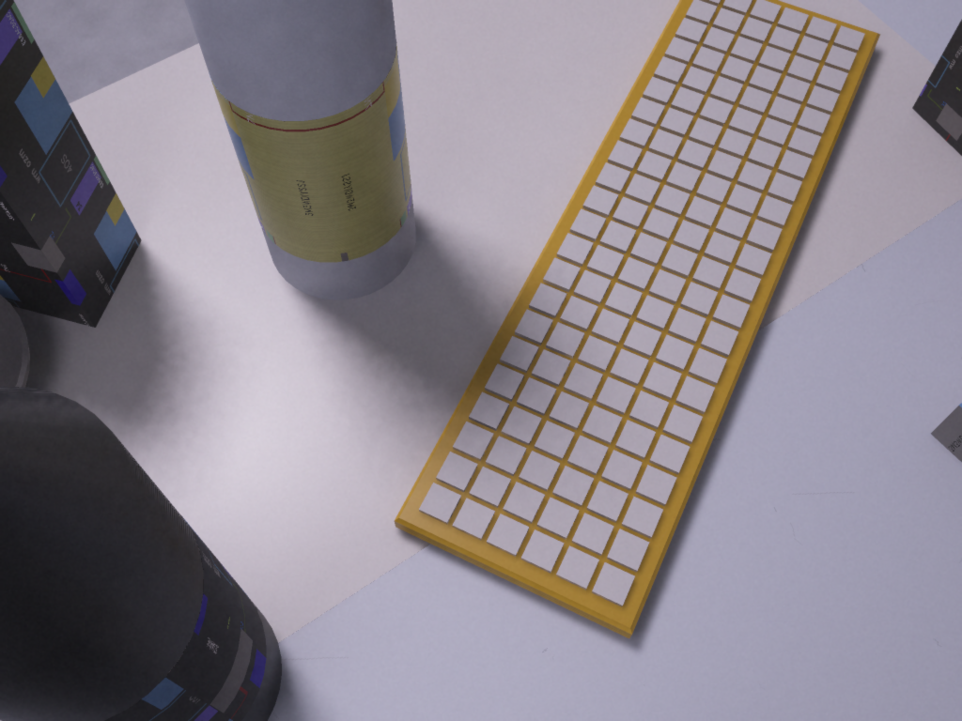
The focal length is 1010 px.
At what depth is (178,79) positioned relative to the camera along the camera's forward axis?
66.3 centimetres

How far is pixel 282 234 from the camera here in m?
0.54

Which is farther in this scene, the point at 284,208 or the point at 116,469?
the point at 284,208

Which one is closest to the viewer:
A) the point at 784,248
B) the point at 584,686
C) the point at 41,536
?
the point at 41,536

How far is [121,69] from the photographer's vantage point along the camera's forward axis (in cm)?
162.1

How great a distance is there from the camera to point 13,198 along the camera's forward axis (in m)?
0.47

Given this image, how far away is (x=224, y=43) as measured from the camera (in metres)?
0.41

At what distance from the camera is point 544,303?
1.853 ft

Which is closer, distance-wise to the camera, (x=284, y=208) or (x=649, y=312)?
(x=284, y=208)

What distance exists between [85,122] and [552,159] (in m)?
0.30

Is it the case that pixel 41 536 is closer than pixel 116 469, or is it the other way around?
pixel 41 536

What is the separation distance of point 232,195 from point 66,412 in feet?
1.17

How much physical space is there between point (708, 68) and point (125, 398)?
1.343 feet

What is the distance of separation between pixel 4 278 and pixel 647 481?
0.36 metres

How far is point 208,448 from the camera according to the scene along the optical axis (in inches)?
21.40

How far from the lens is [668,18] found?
68.8 centimetres

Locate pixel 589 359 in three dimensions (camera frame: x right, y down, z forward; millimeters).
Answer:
(59, -1, 549)

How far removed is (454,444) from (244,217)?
203mm

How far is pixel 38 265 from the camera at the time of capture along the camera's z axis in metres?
0.52

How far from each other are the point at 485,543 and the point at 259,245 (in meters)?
0.23

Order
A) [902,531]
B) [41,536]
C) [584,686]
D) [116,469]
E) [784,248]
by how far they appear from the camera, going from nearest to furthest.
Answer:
[41,536], [116,469], [584,686], [902,531], [784,248]

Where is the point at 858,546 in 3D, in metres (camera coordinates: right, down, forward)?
(0.194, 0.096, 0.518)

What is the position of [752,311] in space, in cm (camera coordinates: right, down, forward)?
(15.2, -2.8, 56.6)
